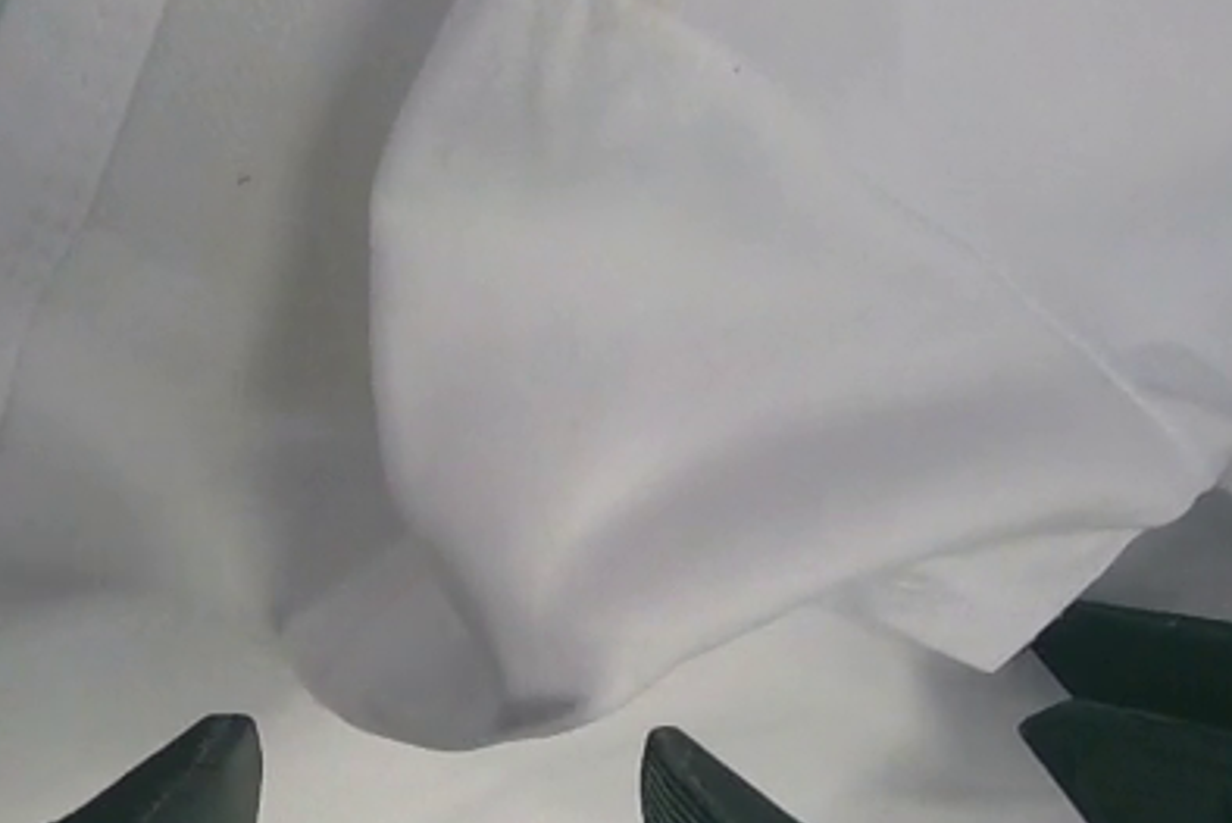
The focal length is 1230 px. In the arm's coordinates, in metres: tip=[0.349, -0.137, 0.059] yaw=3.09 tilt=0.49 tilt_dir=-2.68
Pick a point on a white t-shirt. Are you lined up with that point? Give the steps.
White t-shirt: at (867, 214)
Where the gripper would land: (317, 560)
Error right in the image ≈ 0.080 m
Error up in the image ≈ 0.044 m
Image right, in the arm's axes = (cos(yaw), sin(yaw)) = (cos(3.09), sin(3.09)) = (-0.999, 0.052)
Image up, in the arm's axes = (-sin(yaw), cos(yaw)) = (-0.052, -0.999)
Move = error right × image right + error up × image up = 0.080 × (-0.999, 0.052) + 0.044 × (-0.052, -0.999) = (-0.082, -0.040) m
Target = tip + move = (0.349, -0.137) + (-0.082, -0.040) = (0.267, -0.177) m
Length of the move = √((-0.082)² + (-0.040)²) = 0.091 m
Lined up (within 0.02 m)? 0.091 ≥ 0.02, so no
